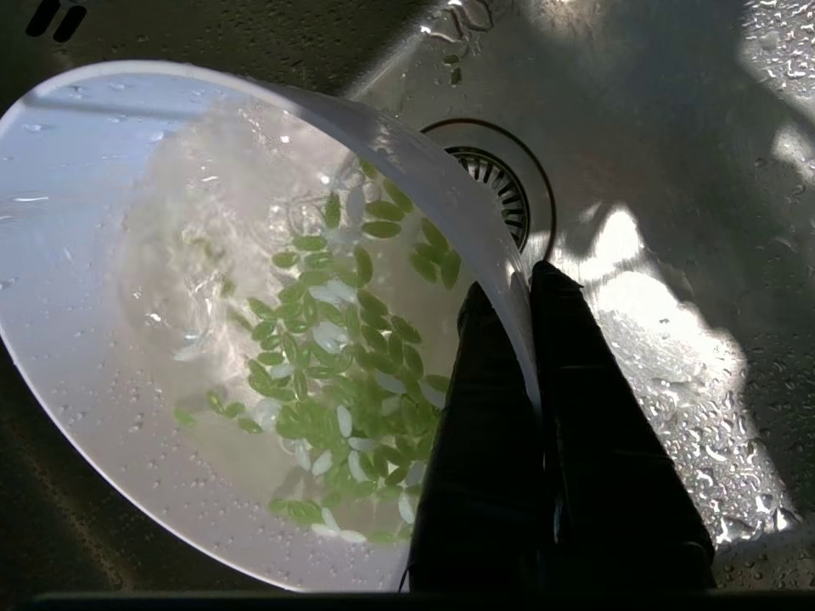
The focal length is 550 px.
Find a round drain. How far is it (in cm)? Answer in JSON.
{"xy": [492, 155], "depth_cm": 30.5}
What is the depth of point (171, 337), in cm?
16.1
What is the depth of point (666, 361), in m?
0.31
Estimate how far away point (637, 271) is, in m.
0.30
